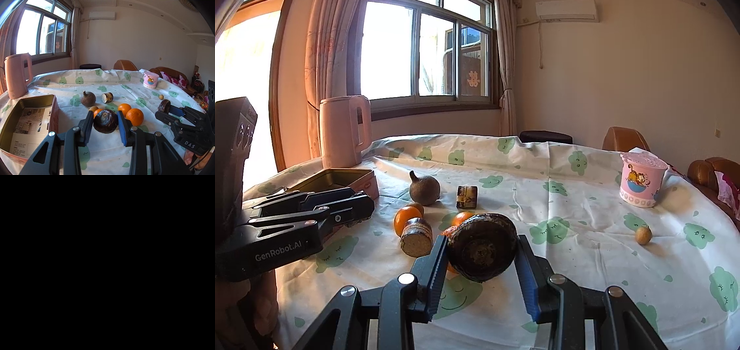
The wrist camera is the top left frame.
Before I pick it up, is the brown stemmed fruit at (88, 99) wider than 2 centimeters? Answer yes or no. yes
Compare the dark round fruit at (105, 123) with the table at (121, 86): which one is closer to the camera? The dark round fruit sits closer.
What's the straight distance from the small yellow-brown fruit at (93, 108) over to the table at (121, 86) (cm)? About 25.1 centimeters, straight-line.
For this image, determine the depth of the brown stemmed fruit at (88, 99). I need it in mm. Maybe 236 millimeters.
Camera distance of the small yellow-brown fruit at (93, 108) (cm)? About 21.5 centimeters.
